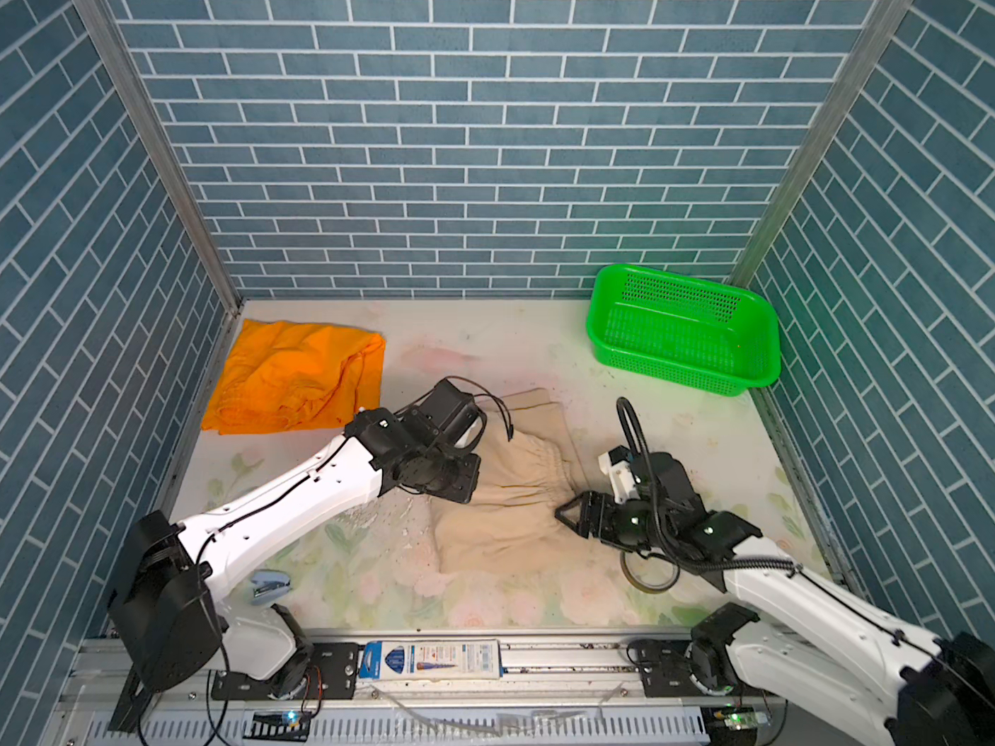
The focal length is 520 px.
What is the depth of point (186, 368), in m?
1.095
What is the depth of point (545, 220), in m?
1.113
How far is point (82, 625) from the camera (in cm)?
78.5
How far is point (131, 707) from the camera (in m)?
0.704
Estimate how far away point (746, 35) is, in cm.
84.2
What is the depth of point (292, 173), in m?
1.029
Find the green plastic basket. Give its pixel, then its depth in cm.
(699, 335), 118.0 cm
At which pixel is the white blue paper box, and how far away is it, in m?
(379, 660), 0.753 m
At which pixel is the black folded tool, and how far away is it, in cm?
(131, 707), 70.4 cm
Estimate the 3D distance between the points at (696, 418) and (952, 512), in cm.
40.1
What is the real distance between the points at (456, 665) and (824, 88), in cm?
111.9
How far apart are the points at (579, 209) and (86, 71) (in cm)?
88.8
